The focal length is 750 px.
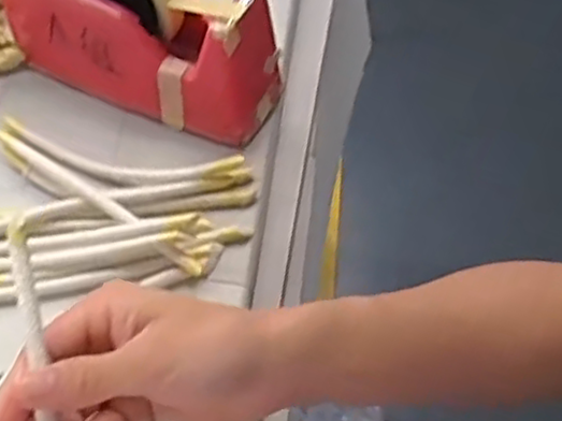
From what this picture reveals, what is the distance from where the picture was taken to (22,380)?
0.316 metres

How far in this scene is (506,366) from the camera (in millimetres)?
413

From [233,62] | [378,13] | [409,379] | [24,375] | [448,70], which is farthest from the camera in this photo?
[448,70]

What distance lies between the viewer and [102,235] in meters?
0.470

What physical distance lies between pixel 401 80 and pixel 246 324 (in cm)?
160.6

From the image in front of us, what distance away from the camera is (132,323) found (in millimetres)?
345

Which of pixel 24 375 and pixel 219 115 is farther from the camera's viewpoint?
pixel 219 115

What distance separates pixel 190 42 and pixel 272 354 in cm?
27.9

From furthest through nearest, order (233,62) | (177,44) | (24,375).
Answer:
(177,44), (233,62), (24,375)

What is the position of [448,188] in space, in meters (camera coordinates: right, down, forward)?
(0.465, -0.058, 2.133)

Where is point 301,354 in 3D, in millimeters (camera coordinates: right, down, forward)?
(10, 71, 366)

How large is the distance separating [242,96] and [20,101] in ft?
0.581

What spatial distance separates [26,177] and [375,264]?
65.39 inches

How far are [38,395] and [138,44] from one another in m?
0.275

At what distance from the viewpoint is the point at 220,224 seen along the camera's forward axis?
0.492 metres

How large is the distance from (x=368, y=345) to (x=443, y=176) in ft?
5.766

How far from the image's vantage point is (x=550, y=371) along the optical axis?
41.9 centimetres

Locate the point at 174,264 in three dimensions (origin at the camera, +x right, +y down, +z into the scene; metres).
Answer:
(-0.068, 0.035, 0.471)

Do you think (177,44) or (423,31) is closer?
(177,44)

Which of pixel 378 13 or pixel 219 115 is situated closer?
pixel 219 115

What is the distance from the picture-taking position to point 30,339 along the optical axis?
335mm

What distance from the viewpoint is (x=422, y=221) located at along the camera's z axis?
211.8 centimetres

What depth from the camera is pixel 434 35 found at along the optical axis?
178.5cm
